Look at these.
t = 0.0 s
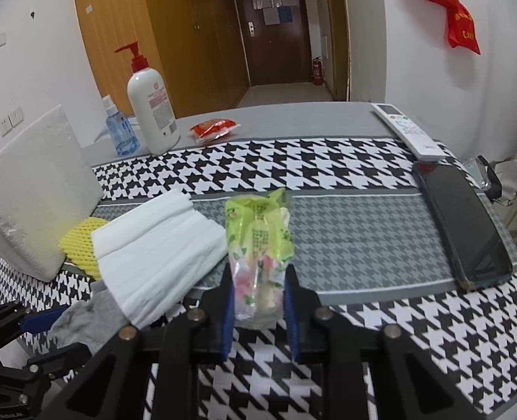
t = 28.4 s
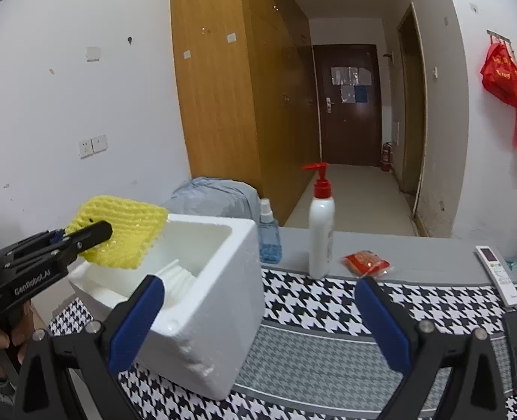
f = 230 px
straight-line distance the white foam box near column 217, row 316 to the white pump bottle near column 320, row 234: 219 millimetres.
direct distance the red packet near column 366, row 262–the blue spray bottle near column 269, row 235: 190 millimetres.
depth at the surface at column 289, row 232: 550 millimetres.
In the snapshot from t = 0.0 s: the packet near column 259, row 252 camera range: 114 millimetres.
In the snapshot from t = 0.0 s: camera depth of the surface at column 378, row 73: 1011 millimetres.
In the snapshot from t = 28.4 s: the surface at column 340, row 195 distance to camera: 2553 millimetres.
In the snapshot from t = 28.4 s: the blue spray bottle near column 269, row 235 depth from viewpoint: 435 millimetres.
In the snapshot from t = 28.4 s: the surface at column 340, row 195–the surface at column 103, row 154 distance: 2371 millimetres.
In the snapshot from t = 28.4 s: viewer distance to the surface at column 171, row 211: 1340 millimetres.
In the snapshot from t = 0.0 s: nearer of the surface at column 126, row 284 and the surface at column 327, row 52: The surface at column 126, row 284.
